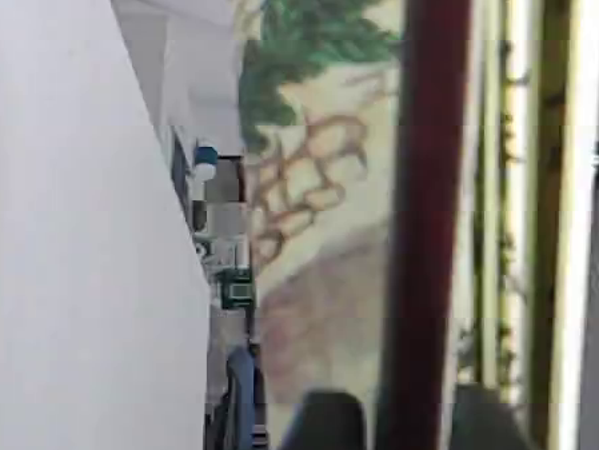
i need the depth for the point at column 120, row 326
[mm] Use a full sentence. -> From where the picture was taken, the point at column 120, row 326 is about 491 mm away.
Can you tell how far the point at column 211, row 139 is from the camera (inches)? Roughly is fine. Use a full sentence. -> From the lens, the point at column 211, row 139 is about 86 in away.
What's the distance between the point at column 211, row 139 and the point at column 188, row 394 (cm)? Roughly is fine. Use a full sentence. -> The point at column 211, row 139 and the point at column 188, row 394 are 150 cm apart.
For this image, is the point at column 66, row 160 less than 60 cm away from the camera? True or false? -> True
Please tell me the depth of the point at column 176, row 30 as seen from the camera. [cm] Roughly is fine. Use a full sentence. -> The distance between the lens and the point at column 176, row 30 is 189 cm.
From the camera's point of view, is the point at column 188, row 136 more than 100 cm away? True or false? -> True
